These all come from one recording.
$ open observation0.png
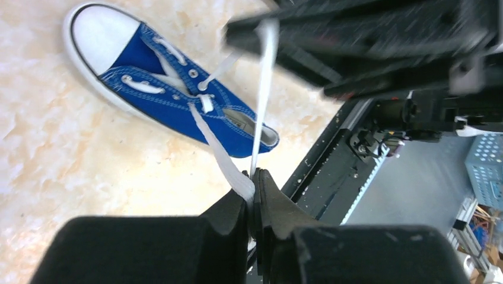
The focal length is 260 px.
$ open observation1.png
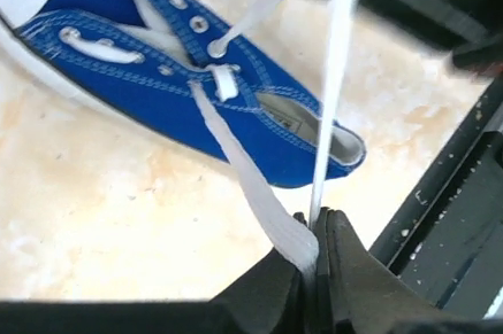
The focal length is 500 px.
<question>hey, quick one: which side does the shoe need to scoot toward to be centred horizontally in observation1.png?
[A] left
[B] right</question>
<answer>[B] right</answer>
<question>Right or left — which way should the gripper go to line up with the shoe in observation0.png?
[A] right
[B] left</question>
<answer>[B] left</answer>
